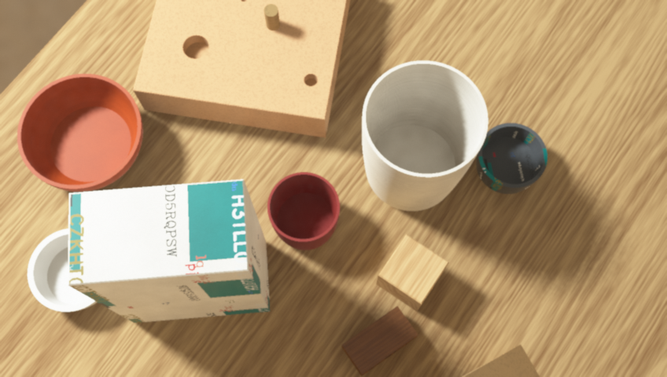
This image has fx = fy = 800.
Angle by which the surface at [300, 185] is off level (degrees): 85
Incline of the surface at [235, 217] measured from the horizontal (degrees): 0
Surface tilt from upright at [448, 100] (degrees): 3
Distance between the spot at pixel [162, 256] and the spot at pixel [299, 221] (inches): 7.2
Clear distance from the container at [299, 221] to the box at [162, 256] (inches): 0.3
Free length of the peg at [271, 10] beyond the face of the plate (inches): 0.9
